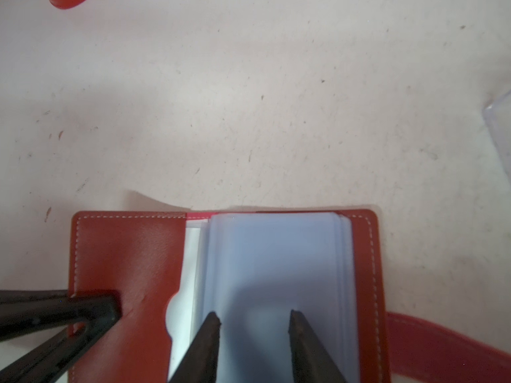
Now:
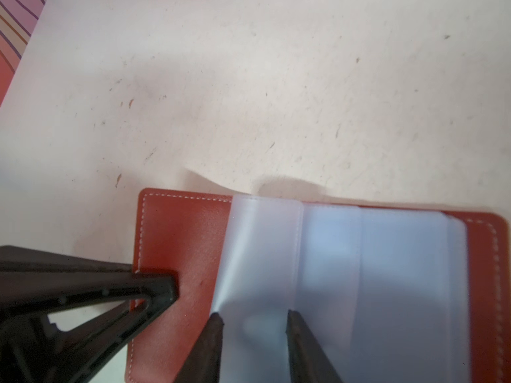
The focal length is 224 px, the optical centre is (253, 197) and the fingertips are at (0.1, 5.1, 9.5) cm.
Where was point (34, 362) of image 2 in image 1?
out of view
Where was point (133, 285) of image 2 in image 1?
[69, 310]
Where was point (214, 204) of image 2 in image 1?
[153, 221]
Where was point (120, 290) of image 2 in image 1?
[53, 316]
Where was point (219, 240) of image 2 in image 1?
[160, 255]
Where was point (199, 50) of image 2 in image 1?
[129, 84]
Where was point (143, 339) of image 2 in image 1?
[85, 364]
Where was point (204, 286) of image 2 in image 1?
[148, 300]
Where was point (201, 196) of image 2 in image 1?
[139, 214]
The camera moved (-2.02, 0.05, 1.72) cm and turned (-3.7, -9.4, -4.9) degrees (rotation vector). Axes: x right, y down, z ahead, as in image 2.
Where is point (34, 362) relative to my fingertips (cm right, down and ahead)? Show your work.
In image 1: out of view, so can't triangulate
Estimated depth ≈ 9.3 cm
Right of the camera ≈ -9.1 cm
Down from the camera ≈ 6.4 cm
Offset = (right, down, depth) - fingertips = (-9.1, 6.4, 9.3) - (0.1, 5.1, 9.5) = (-9.2, 1.3, -0.2) cm
Is that point where the fingertips would close? no
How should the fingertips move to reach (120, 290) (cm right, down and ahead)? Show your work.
In image 1: (53, 316)
Lens distortion: small, but non-square pixels can throw off triangulation
Estimated depth ≈ 10.5 cm
Right of the camera ≈ -6.2 cm
Down from the camera ≈ 4.1 cm
Offset = (right, down, depth) - fingertips = (-6.2, 4.1, 10.5) - (0.1, 5.1, 9.5) = (-6.3, -1.0, 1.0) cm
Is that point where the fingertips would close? no
